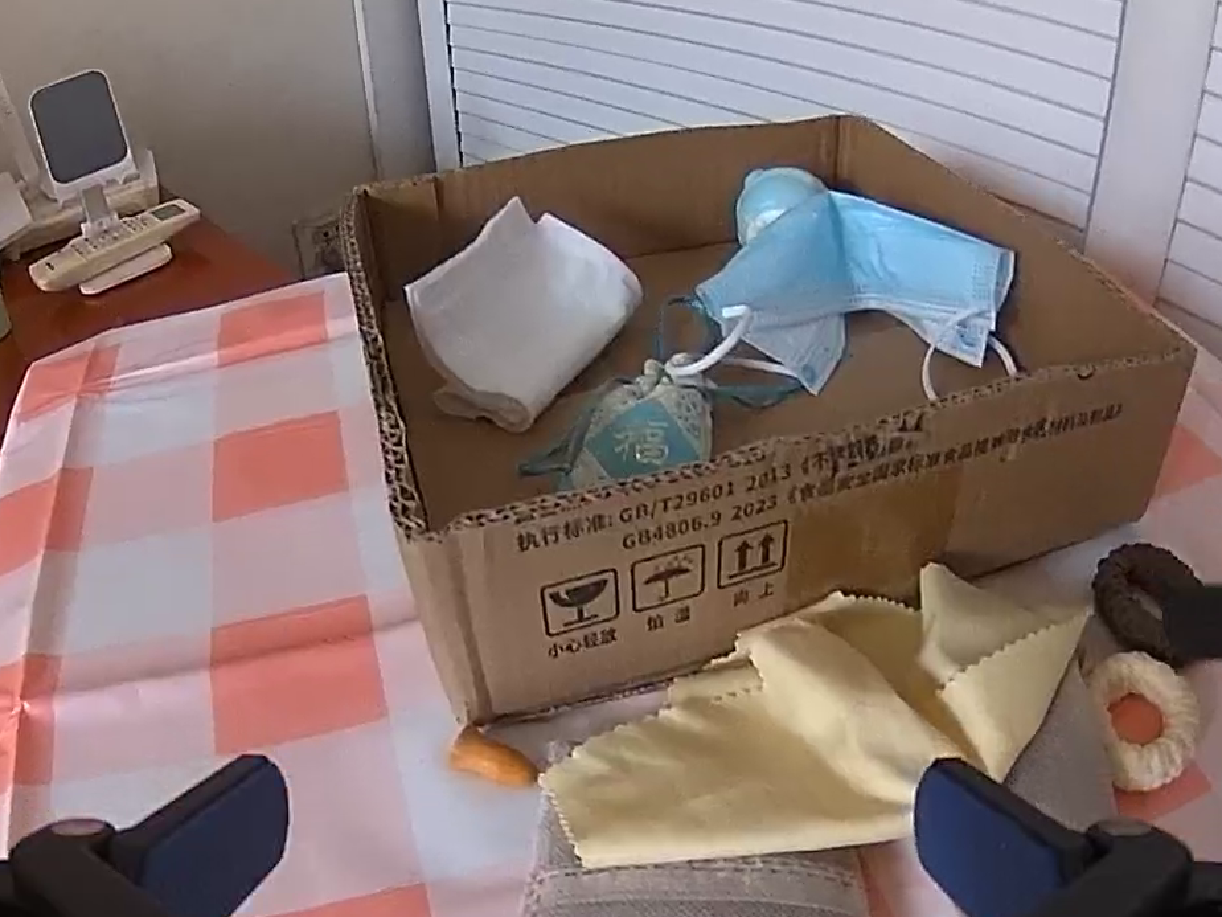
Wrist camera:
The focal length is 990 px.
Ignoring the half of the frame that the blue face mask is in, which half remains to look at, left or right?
Left
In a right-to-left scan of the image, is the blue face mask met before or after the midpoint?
Before
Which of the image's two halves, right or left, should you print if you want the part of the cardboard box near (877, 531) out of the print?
Left
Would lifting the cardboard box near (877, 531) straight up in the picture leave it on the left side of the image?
No
